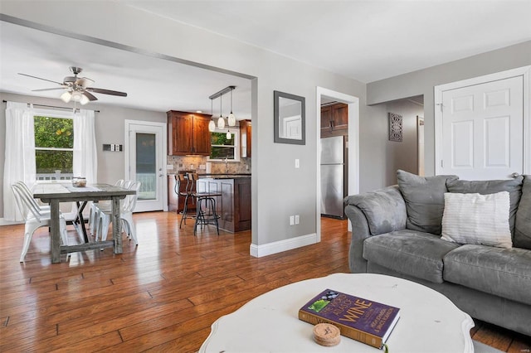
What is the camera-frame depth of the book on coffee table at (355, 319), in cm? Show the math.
Edge pixels: (306, 303), (390, 334)
Actual span across the view: about 30.9 cm
Apparent span = sqrt((390 - 306)^2 + (334 - 303)^2) = 90 px
Focal length: about 290 px
Depth = focal length * actual span / apparent span = 290 * 30.9 / 90 = 99.6 cm
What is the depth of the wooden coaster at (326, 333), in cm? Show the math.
Edge pixels: (313, 335), (340, 335)
Actual span across the view: about 8.4 cm
Apparent span = 340 - 313 = 27 px
Depth = focal length * actual span / apparent span = 290 * 8.4 / 27 = 90.2 cm
